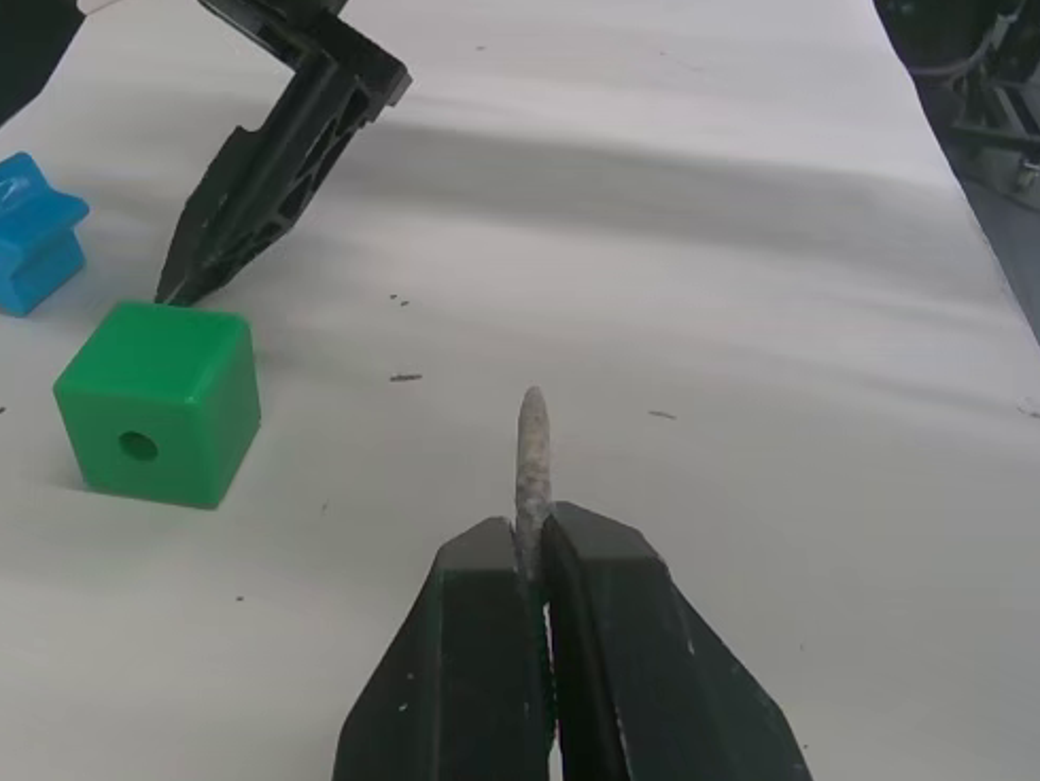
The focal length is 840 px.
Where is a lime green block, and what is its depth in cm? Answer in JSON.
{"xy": [156, 395], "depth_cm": 15.3}
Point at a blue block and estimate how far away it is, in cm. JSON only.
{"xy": [1, 240], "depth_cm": 20.3}
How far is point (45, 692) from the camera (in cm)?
13.9
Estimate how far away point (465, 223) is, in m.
0.266
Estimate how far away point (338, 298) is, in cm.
23.2
